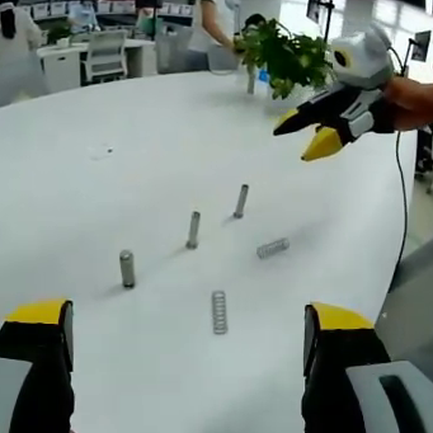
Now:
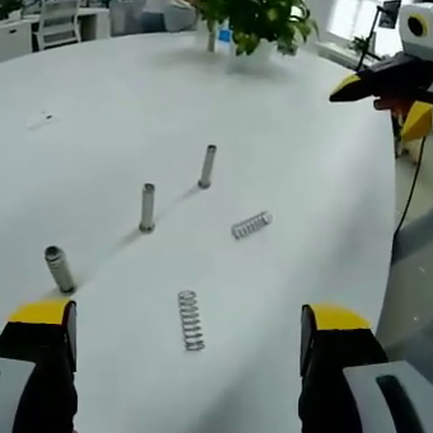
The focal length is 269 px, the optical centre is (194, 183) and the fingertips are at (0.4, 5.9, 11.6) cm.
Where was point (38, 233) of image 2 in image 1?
[99, 244]
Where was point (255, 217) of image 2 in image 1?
[277, 242]
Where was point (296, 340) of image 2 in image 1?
[300, 338]
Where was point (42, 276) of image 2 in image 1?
[107, 274]
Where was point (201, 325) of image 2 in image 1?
[227, 321]
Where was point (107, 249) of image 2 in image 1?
[159, 259]
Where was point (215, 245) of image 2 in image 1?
[244, 263]
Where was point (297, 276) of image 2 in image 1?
[307, 289]
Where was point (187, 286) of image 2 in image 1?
[219, 288]
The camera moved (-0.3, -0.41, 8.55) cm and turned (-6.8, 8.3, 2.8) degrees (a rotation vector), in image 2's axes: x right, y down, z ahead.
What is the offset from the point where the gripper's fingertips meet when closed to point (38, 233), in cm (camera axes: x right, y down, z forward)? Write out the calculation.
Same point in image 1: (99, 244)
Lens distortion: too large to triangulate
Estimated depth ≈ 24.7 cm
Right of the camera ≈ -16.4 cm
Down from the camera ≈ 5.2 cm
Offset = (right, down, depth) - fingertips = (-16.4, 5.2, 24.7) - (0.4, 5.9, 11.6) = (-16.8, -0.7, 13.1) cm
Between the fingers? no
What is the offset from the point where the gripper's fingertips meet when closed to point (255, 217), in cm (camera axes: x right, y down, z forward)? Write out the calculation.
Same point in image 1: (277, 242)
Lens distortion: too large to triangulate
Estimated depth ≈ 29.8 cm
Right of the camera ≈ 7.0 cm
Down from the camera ≈ 3.8 cm
Offset = (right, down, depth) - fingertips = (7.0, 3.8, 29.8) - (0.4, 5.9, 11.6) = (6.6, -2.1, 18.2) cm
Between the fingers? no
